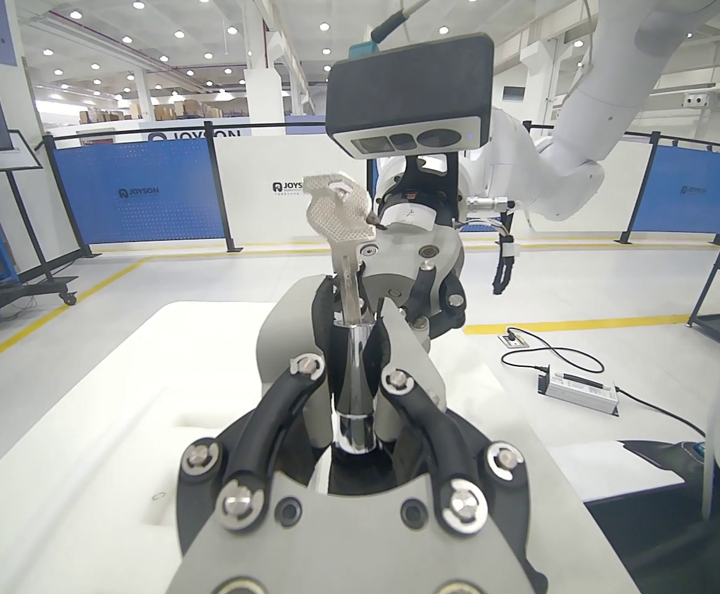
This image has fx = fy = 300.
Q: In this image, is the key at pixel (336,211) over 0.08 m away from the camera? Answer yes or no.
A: Yes.
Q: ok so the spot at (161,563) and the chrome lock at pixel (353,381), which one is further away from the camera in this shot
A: spot at (161,563)
